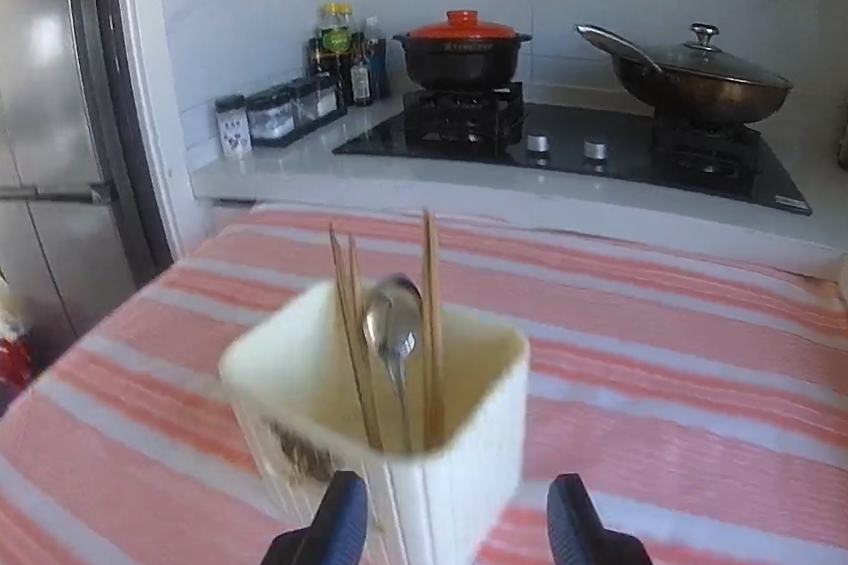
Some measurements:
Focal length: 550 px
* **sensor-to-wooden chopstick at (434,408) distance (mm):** 335
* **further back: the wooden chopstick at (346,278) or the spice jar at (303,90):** spice jar
